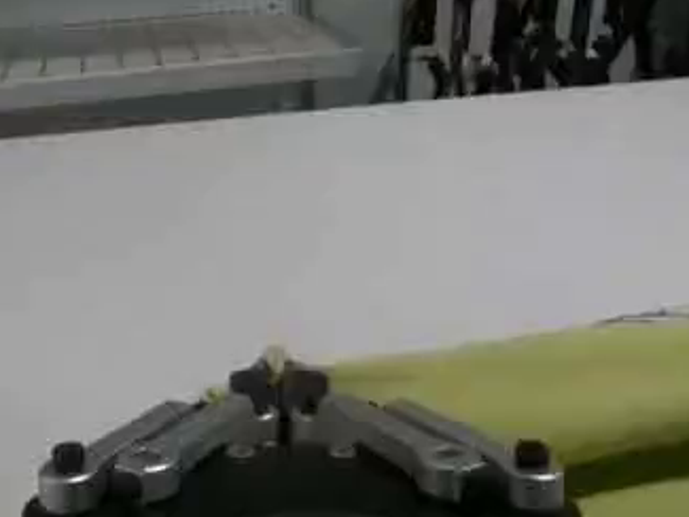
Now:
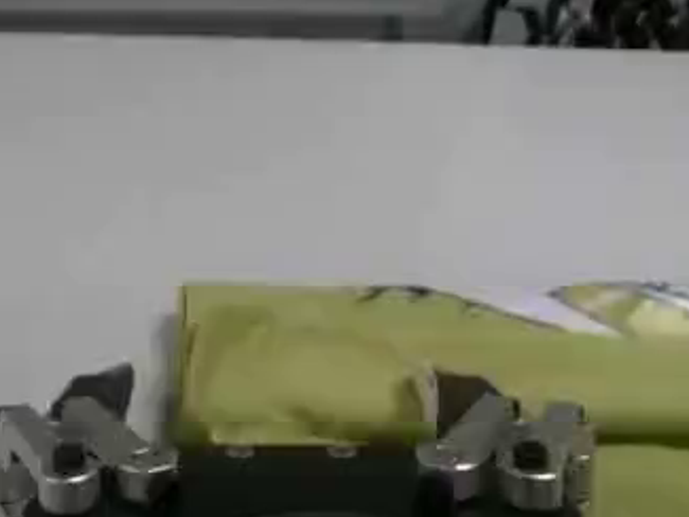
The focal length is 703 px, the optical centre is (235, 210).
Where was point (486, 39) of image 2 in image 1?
[401, 93]
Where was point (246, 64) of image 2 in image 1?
[195, 148]
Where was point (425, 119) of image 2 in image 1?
[383, 183]
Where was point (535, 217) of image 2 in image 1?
[517, 268]
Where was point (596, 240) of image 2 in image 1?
[581, 283]
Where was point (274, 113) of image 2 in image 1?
[236, 196]
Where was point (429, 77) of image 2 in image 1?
[374, 139]
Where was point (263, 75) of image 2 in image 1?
[214, 157]
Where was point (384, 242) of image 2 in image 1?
[384, 316]
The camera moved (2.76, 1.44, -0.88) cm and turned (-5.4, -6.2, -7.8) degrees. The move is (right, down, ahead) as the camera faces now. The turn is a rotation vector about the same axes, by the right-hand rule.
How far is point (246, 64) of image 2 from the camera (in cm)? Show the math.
In image 1: (195, 148)
Lens distortion: small
Corrected for the turn = (195, 148) rotated by (5.4, 6.2, 7.8) degrees = (284, 81)
Disparity in x = 284 - 246 = 38 px
Pixels from centre = 284 - 235 = 49 px
Depth = (focal length * move right - pixels from centre * move ahead) / disparity = (703 * 2.76 - 49 * (-0.88)) / 38 = (1940.28 - (-43.12)) / 38 = 1983.4 / 38 = 52.2 cm
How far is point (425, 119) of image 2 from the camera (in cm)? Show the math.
In image 1: (383, 183)
Lens distortion: small
Corrected for the turn = (383, 183) rotated by (5.4, 6.2, 7.8) degrees = (473, 141)
Disparity in x = 473 - 425 = 48 px
Pixels from centre = 473 - 235 = 238 px
Depth = (focal length * move right - pixels from centre * move ahead) / disparity = (703 * 2.76 - 238 * (-0.88)) / 48 = (1940.28 - (-209.44)) / 48 = 2149.72 / 48 = 44.8 cm
